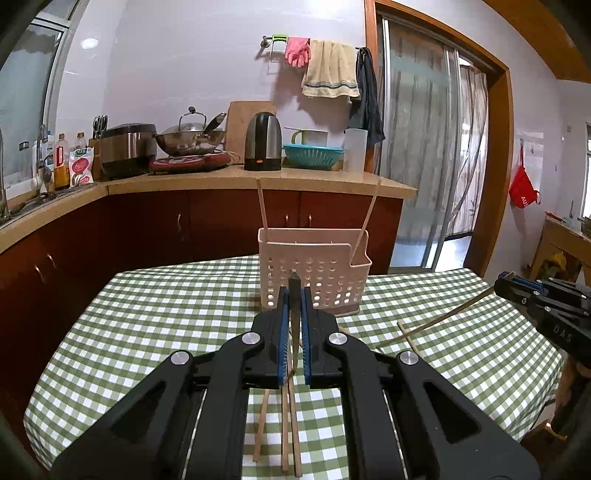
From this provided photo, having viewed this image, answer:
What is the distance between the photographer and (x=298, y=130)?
973 millimetres

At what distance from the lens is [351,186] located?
692mm

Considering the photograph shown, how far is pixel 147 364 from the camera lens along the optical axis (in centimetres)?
24.4

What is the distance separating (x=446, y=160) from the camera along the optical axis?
1.392 meters

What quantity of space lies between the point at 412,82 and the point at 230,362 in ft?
6.354

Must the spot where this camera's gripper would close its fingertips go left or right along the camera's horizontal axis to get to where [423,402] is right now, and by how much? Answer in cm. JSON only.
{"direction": "right", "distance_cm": 3.4}

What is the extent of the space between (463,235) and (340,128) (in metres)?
1.658

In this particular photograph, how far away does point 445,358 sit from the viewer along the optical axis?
28.0cm

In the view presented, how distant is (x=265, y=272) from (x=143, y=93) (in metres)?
1.416

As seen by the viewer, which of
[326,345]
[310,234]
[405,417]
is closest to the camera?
[405,417]

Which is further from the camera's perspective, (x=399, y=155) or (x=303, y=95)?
(x=399, y=155)

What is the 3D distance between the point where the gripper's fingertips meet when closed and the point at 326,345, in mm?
59

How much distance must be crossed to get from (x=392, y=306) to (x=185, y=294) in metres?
0.424

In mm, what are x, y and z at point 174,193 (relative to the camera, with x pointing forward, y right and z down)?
(669, -397, -148)

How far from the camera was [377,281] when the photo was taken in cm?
50.7

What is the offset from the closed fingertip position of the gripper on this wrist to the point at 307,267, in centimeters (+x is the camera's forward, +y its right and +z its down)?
(21.5, 2.0, 1.0)

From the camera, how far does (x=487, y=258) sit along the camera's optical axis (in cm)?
156.9

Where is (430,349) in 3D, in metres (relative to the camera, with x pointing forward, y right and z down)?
(0.305, 0.232, 0.190)

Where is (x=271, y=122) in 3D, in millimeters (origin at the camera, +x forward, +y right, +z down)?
(766, -88, -431)

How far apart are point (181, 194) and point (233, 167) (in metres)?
0.326

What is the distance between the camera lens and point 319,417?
21.0 centimetres

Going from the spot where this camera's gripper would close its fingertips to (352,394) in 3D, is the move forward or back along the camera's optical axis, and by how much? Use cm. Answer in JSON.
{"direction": "back", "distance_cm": 8.2}

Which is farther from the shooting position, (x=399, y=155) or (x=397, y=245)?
(x=397, y=245)

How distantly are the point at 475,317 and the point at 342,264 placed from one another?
0.355 m

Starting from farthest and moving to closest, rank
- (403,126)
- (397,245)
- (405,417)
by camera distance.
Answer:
(397,245)
(403,126)
(405,417)

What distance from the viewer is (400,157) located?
4.837 ft

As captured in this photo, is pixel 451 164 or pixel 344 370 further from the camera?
pixel 451 164
